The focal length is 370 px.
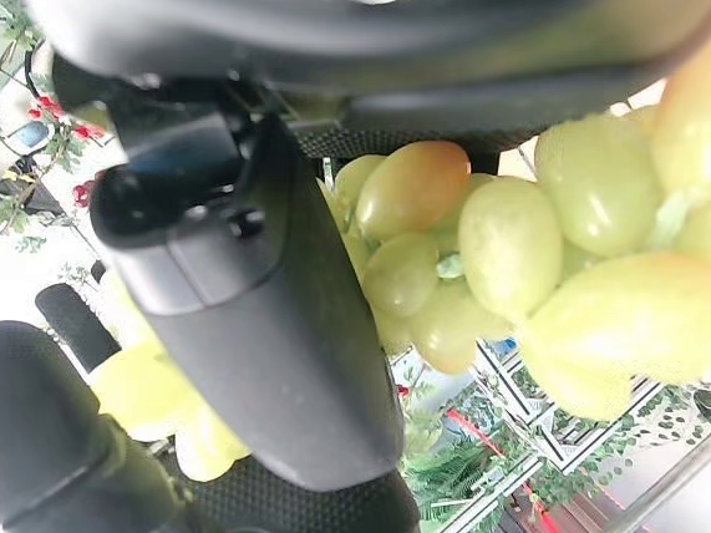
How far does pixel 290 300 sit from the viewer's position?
6.3cm

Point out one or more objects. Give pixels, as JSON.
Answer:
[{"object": "grapes", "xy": [514, 249]}]

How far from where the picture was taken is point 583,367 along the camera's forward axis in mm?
83

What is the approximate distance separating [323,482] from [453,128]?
0.257 ft

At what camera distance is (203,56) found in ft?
0.169

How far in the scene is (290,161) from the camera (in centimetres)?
6.4

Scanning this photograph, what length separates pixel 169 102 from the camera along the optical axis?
5.6 cm

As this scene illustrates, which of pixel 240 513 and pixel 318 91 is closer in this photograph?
pixel 318 91

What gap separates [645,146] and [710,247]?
0.025m

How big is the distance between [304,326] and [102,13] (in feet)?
0.167

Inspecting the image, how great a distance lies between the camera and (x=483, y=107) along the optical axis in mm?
55

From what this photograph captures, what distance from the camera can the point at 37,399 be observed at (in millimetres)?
76

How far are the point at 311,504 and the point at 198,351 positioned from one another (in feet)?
0.206

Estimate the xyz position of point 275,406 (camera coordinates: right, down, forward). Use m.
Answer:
(-0.016, 0.027, 0.071)

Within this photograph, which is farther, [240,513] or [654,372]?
[240,513]

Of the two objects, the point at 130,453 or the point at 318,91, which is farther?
the point at 130,453

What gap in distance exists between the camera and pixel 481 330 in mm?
92

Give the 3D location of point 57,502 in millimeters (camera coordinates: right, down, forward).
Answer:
(-58, 46, 72)
